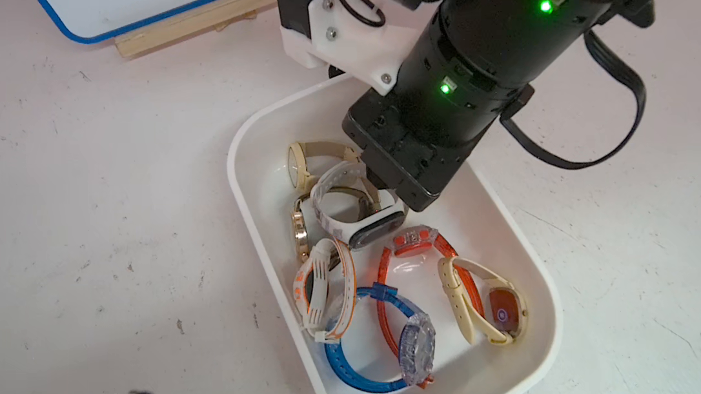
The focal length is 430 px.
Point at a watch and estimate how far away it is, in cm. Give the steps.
Location: (354, 233)
Edges: (322, 175), (382, 235)
Size in the image = √((382 - 322)² + (235 - 175)²) = 85 px
True size ≈ 6.6 cm
Depth = focal length × true size / size in the image = 430 × 6.6 / 85 = 33.4 cm
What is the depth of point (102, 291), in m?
0.33
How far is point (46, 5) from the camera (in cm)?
35.0
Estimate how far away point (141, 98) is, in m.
0.41
